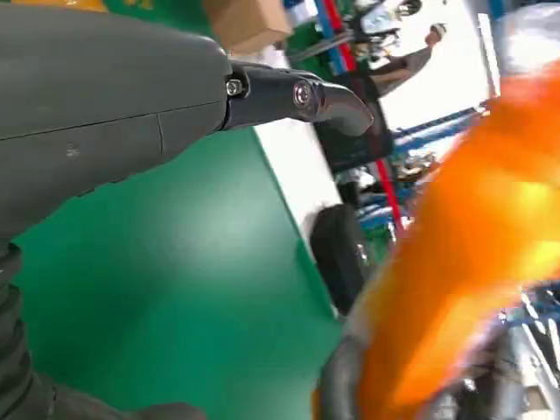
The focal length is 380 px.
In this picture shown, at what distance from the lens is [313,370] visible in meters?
0.70

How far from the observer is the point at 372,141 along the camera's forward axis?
1642mm

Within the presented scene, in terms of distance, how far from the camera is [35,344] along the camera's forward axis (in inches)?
10.70

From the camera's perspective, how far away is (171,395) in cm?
37.3
